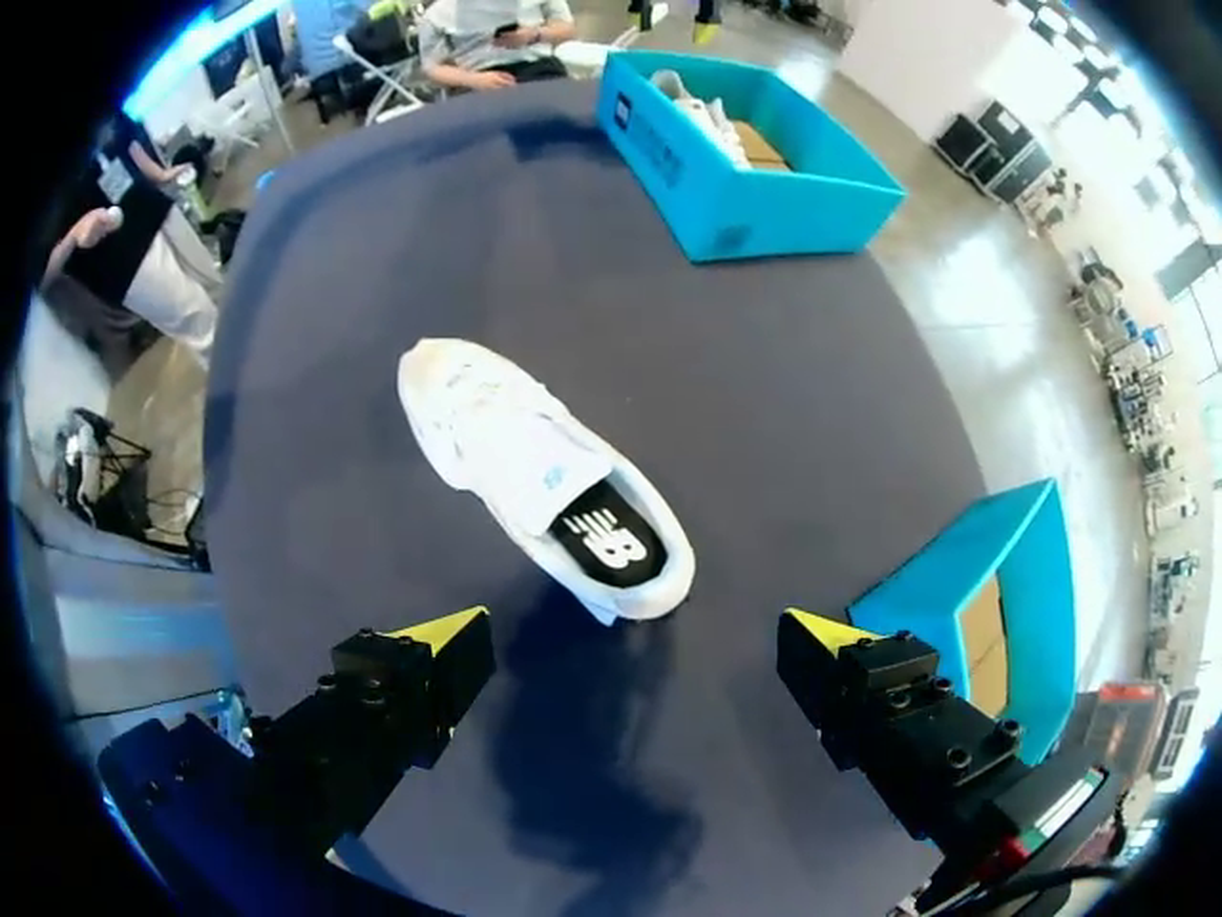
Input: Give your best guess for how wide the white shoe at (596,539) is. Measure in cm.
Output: 8.0 cm
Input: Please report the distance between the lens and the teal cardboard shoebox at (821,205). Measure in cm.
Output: 35.2 cm
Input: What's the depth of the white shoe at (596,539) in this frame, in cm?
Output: 28.7 cm
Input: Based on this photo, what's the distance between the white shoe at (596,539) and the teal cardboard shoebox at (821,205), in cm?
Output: 43.2 cm
